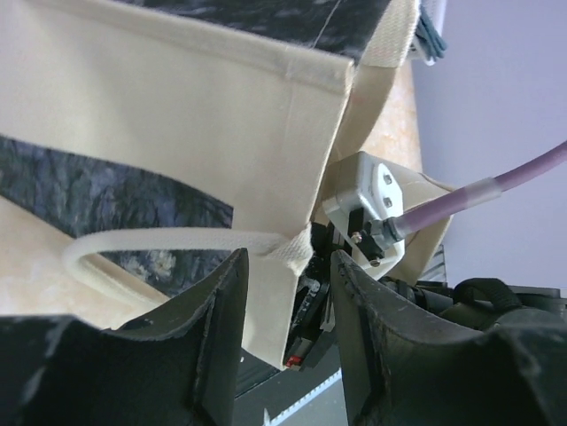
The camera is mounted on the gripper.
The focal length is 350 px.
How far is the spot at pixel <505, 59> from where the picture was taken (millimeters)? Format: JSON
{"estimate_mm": 713}

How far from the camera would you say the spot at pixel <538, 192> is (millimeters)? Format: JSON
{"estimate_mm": 702}

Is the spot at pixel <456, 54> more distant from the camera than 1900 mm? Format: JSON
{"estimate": false}

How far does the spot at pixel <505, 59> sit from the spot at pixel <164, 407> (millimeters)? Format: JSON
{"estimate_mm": 882}

